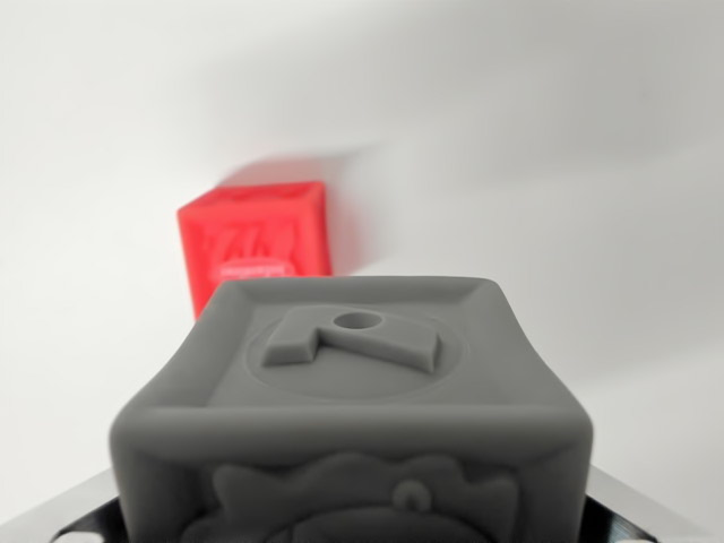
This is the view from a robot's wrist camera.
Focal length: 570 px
Would you say point (545, 20) or point (582, 376) is farther from the camera?
Answer: point (582, 376)
Not the pixel distance, the real one: how far is point (611, 417) from point (199, 125)?
Answer: 259 millimetres
Estimate the distance from the camera to point (551, 67).
Answer: 258 millimetres
What distance is there between point (545, 20) and point (551, 67)?
Answer: 20 millimetres
Say the depth of point (611, 417).
Answer: 310 millimetres
How far is point (603, 199) from where the picture was taken?
Answer: 275 millimetres
dist point (582, 376) to point (603, 199)?
Answer: 93 millimetres
